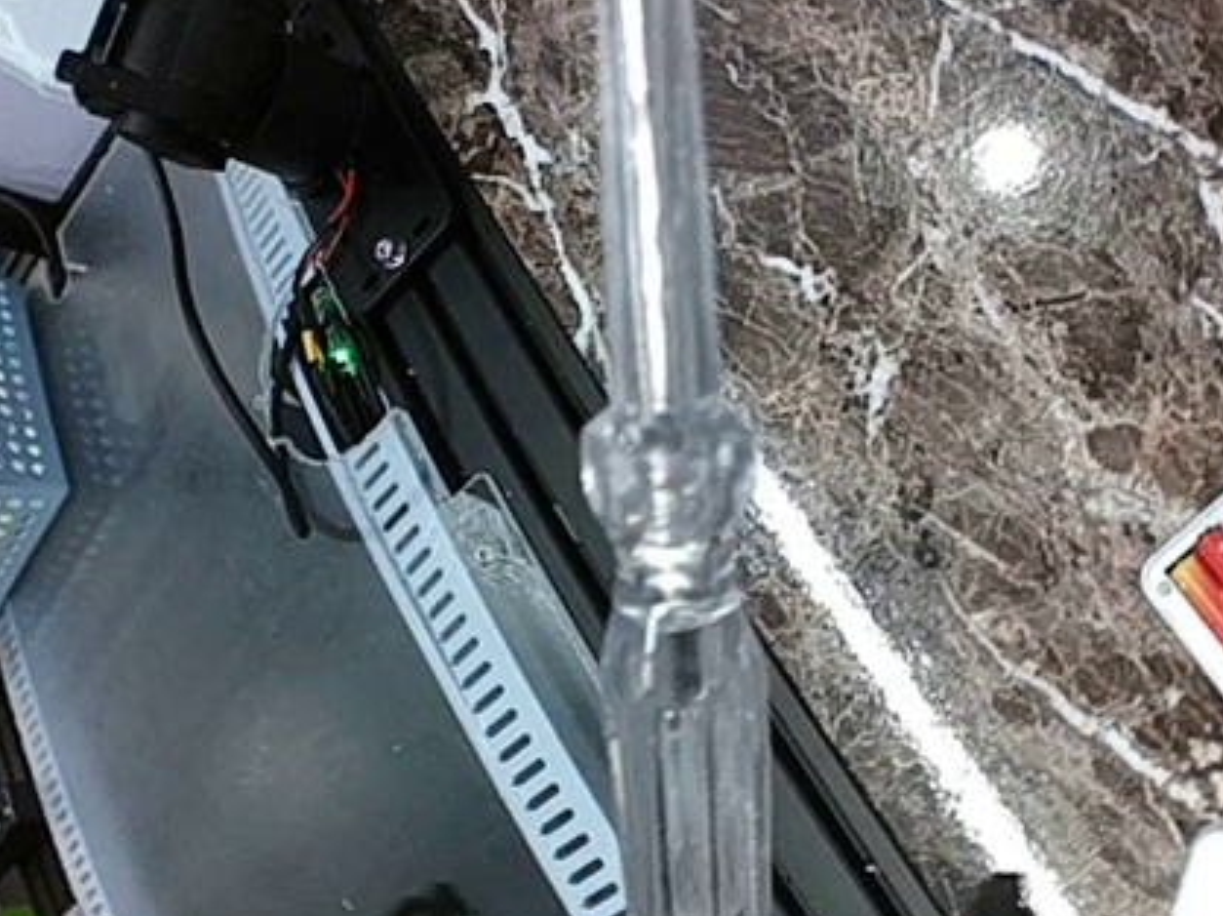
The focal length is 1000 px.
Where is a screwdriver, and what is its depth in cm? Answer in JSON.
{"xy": [665, 455], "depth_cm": 7.0}
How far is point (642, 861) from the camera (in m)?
0.083
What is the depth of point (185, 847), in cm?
45.2
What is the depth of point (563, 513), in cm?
37.4
